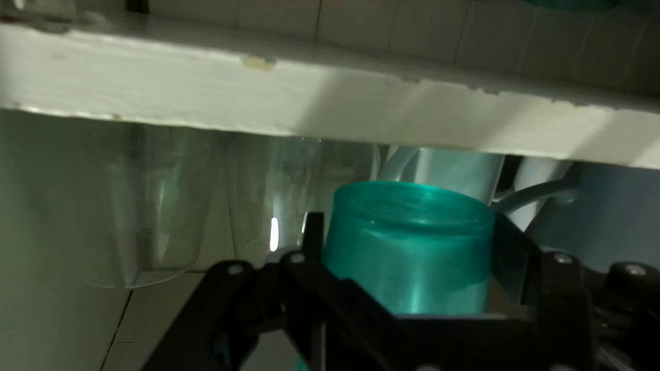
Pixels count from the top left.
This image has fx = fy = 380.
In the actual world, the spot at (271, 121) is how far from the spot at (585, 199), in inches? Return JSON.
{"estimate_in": 7.4}
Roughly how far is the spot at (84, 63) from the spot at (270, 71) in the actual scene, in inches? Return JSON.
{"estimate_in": 1.8}
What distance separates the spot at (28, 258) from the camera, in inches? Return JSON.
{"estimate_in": 7.1}
